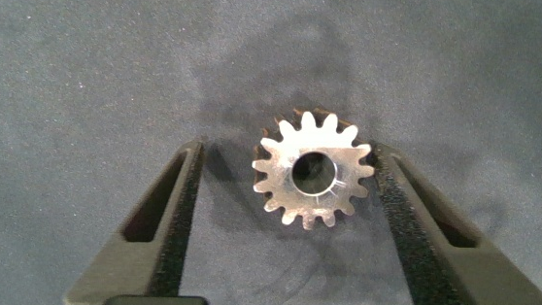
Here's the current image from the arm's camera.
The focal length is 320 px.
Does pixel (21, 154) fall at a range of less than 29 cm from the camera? Yes.
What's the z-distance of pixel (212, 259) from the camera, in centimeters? The distance from the camera to pixel (212, 259) is 13.9 cm.
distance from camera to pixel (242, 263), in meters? The distance from the camera to pixel (242, 263) is 0.141 m.
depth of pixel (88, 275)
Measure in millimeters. From the viewpoint of this photo, pixel (88, 275) is 65 mm away.
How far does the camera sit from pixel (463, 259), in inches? Looking through the camera, pixel (463, 259) is about 2.9 in away.
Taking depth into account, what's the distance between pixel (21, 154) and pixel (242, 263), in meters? The straight-line distance between pixel (21, 154) and pixel (242, 263) is 0.102 m.
